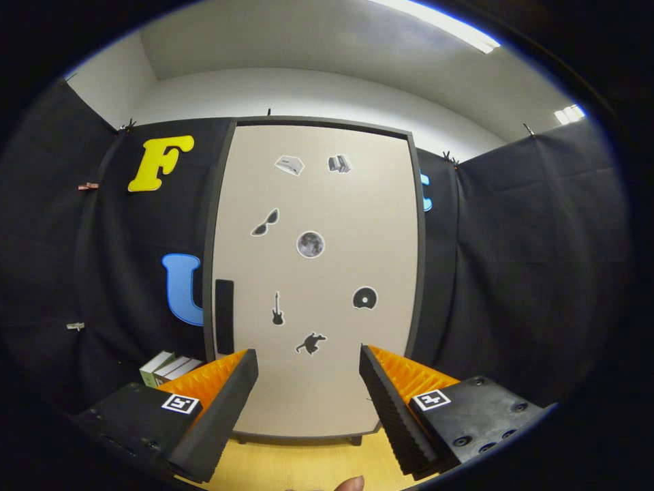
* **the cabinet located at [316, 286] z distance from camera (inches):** 13.4
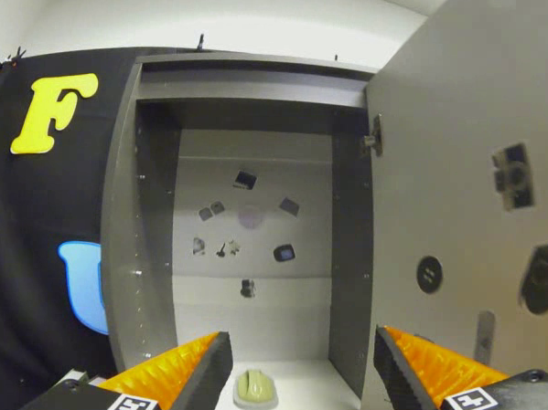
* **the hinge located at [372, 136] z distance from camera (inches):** 15.8
